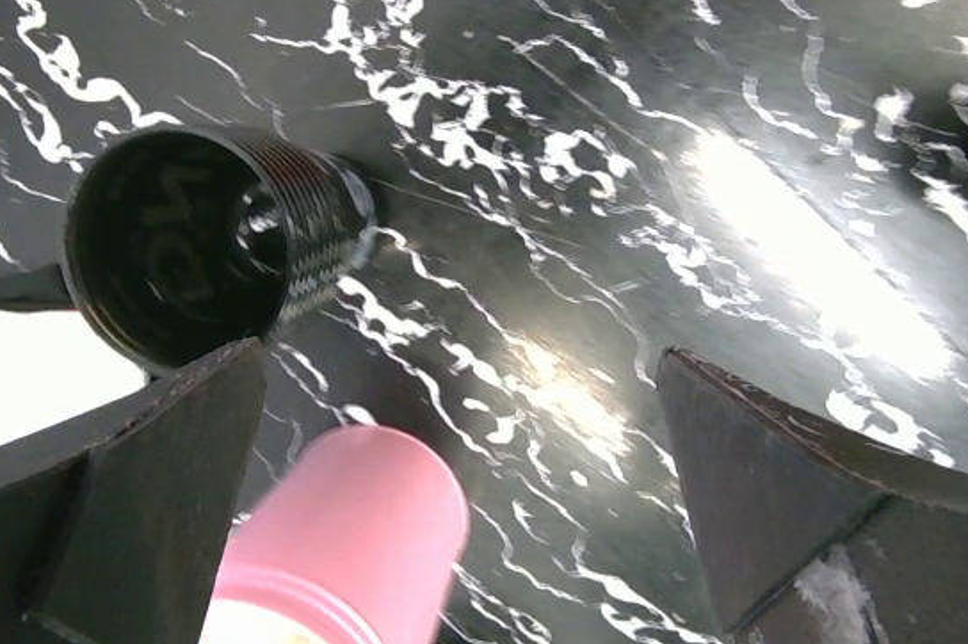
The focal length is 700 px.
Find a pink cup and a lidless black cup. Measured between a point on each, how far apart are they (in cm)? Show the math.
Pink cup: at (349, 550), depth ≈ 28.4 cm
Lidless black cup: at (207, 237), depth ≈ 31.4 cm
Offset across the image ≈ 14.7 cm
Depth offset = 31.4 − 28.4 = 3.0 cm
Distance = √(offset across the image² + depth offset²) = √(14.7² + 3.0²) = 15.0 cm
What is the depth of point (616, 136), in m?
0.341
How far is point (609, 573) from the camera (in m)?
0.381
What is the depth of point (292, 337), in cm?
39.0
